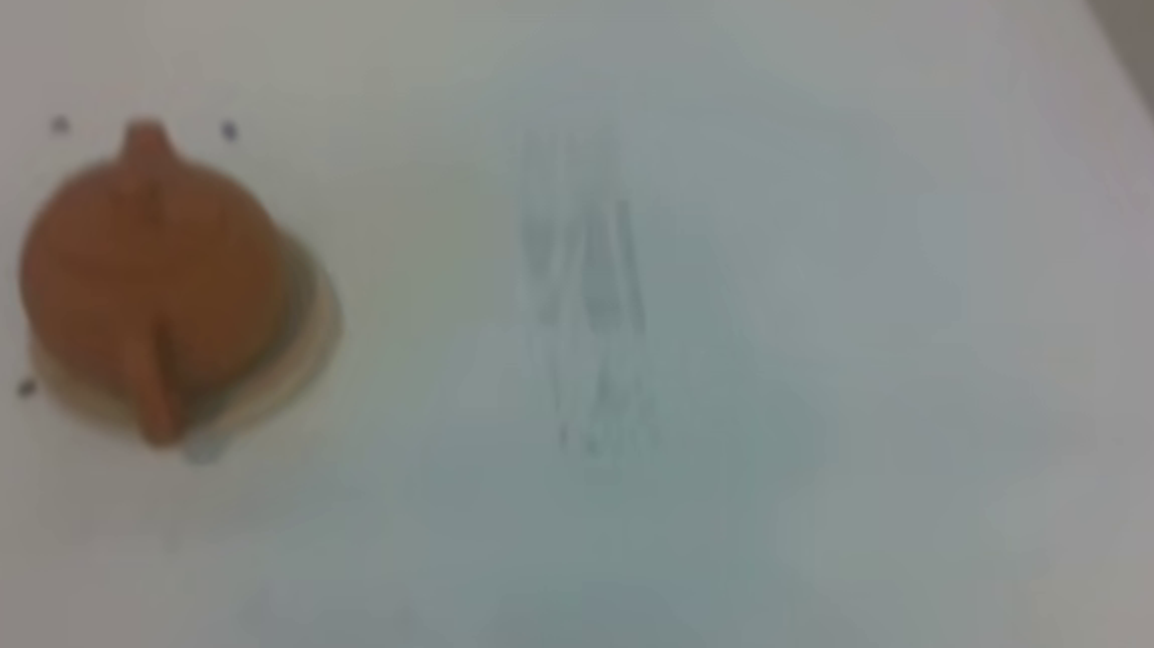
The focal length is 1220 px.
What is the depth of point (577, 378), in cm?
45.8
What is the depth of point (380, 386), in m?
0.451
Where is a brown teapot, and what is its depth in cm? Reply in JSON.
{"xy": [151, 267], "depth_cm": 40.1}
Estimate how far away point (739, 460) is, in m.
0.439
